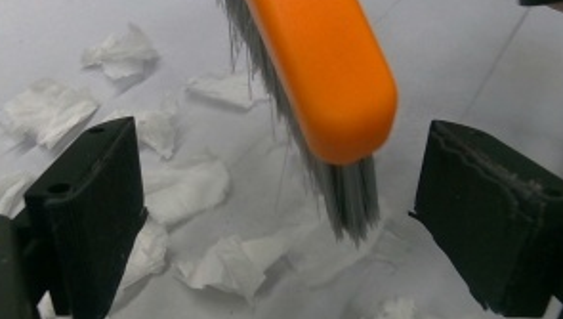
camera proximity the spot at (468, 178) vs the spot at (298, 285): The spot at (468, 178).
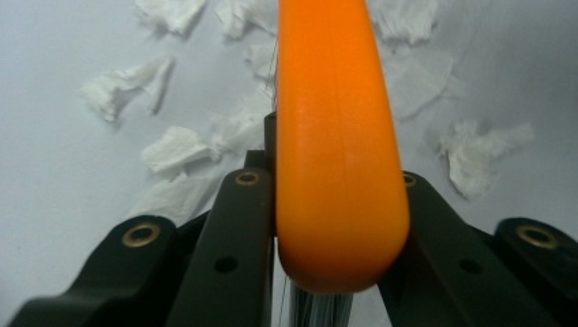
camera proximity the spot at (297, 64) vs the spot at (66, 228): The spot at (297, 64).
